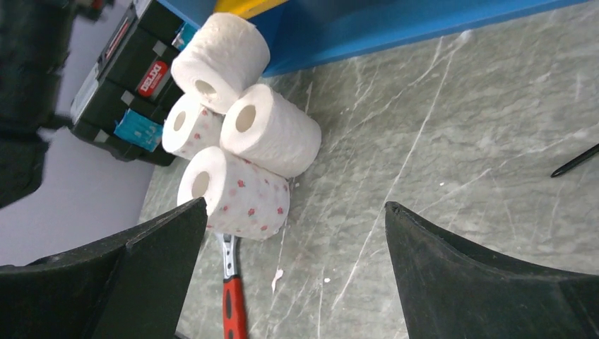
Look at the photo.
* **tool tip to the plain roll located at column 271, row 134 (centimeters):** 24.3
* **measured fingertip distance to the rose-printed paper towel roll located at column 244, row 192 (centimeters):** 24.8
